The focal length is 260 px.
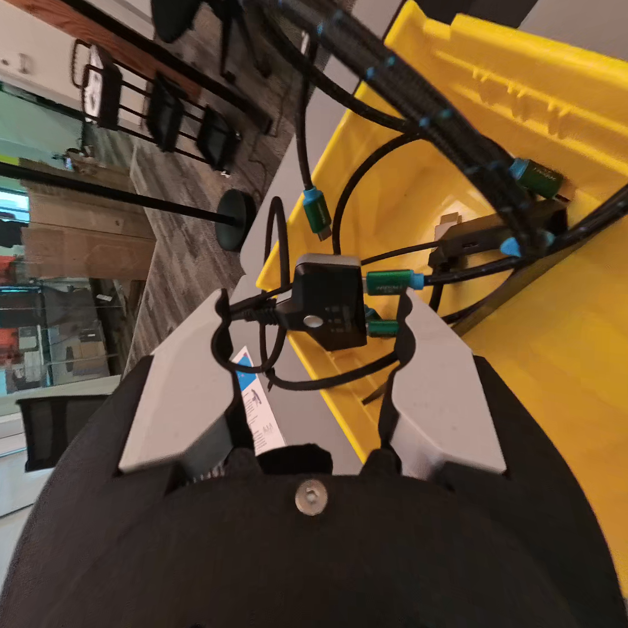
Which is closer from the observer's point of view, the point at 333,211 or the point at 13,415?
the point at 333,211

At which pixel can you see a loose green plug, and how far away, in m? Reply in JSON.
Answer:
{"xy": [316, 213], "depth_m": 0.204}

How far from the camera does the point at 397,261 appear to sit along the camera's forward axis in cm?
26.2

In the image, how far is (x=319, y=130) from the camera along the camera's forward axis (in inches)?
12.84

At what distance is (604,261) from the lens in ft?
0.545

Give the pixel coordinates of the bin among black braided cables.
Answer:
(392, 190)

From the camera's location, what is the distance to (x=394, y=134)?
20.4 centimetres

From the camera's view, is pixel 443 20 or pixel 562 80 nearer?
pixel 562 80

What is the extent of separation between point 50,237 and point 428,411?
319.2 cm

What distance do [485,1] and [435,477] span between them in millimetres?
333

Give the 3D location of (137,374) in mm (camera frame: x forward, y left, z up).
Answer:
(80, 54, -18)

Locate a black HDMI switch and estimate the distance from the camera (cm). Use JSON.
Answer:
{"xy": [328, 301], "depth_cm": 17.3}

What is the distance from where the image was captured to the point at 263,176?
151.5cm

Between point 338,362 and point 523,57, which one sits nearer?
point 523,57

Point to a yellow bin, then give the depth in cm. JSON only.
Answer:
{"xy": [550, 305], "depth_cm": 18.5}

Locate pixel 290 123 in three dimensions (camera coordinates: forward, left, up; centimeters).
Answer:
(133.8, 11.9, 96.9)

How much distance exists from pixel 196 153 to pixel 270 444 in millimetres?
2389

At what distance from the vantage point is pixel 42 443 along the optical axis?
0.957 metres

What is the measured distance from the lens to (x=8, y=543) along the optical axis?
2.924 metres

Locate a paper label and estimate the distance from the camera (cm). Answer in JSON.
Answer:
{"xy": [261, 404], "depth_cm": 46.3}

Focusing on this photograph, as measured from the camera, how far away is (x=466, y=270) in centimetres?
13.9

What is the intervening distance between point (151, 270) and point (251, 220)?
2.040 metres
